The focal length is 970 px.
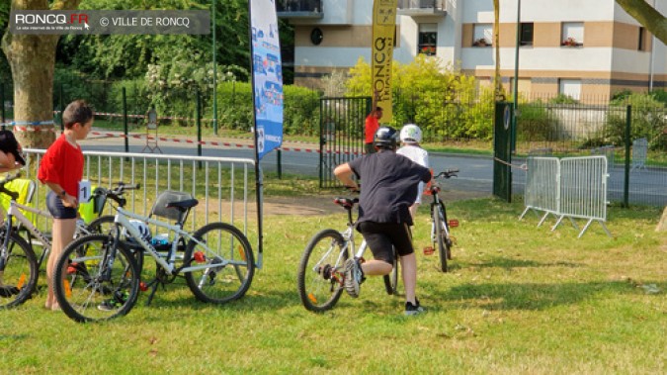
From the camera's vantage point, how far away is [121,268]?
799cm

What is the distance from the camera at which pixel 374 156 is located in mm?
8211

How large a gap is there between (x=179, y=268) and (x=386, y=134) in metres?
2.11

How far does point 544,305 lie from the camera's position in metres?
8.66

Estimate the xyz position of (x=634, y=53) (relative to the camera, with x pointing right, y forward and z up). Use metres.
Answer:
(13.23, 42.66, 5.85)

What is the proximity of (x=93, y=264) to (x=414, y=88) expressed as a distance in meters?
29.5

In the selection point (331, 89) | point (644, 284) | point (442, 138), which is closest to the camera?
point (644, 284)

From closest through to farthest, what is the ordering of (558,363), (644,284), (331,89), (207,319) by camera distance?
1. (558,363)
2. (207,319)
3. (644,284)
4. (331,89)

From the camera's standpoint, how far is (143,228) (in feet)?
27.1

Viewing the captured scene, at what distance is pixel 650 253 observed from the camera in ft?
38.9

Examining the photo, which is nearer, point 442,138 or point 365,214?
point 365,214

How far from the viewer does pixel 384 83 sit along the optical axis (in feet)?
58.8

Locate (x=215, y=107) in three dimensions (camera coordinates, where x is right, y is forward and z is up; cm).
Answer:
(-481, 3975, 327)

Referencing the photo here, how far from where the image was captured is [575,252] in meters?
11.8

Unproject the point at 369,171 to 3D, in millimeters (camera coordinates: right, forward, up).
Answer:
(299, 8164, 133)

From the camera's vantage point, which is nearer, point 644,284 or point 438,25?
point 644,284

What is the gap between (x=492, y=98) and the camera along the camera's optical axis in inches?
1400

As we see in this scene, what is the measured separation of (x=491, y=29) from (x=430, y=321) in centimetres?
3759

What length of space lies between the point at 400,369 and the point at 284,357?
0.86 metres

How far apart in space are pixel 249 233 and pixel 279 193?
5717 millimetres

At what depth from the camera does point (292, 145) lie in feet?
111

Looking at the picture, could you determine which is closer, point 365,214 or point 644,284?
point 365,214

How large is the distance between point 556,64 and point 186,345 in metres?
37.3
